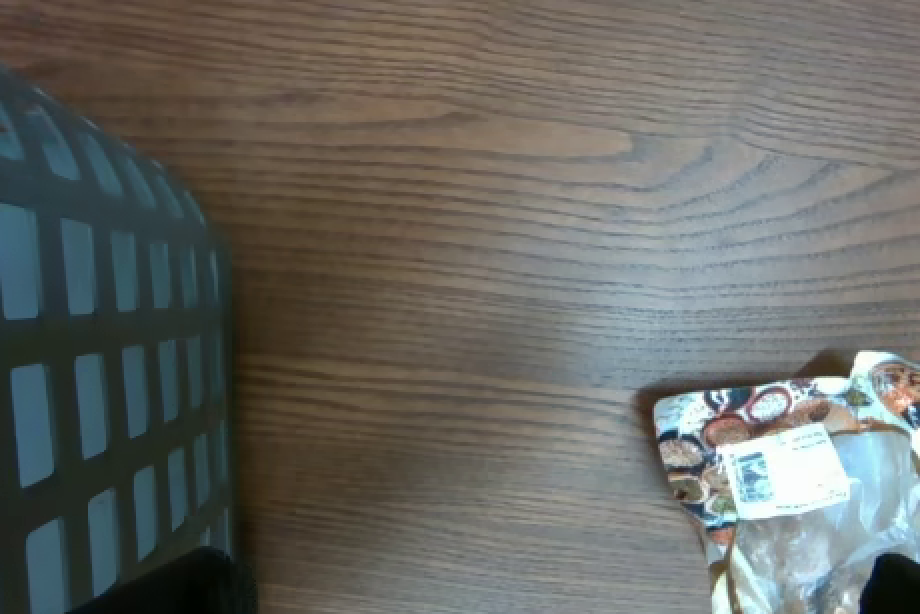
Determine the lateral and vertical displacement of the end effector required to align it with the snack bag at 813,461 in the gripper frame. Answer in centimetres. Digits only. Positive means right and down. [11.5, 9.8]
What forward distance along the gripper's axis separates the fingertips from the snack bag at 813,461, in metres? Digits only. 0.166
